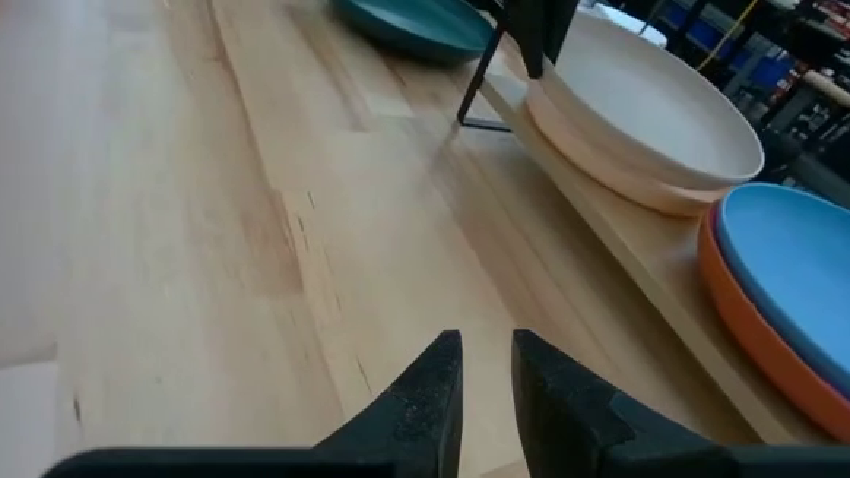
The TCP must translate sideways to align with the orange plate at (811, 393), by 15.2 cm to the right.
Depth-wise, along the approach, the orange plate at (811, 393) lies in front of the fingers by 8.2 cm.
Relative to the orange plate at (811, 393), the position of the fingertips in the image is higher.
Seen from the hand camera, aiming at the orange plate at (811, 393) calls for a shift down.
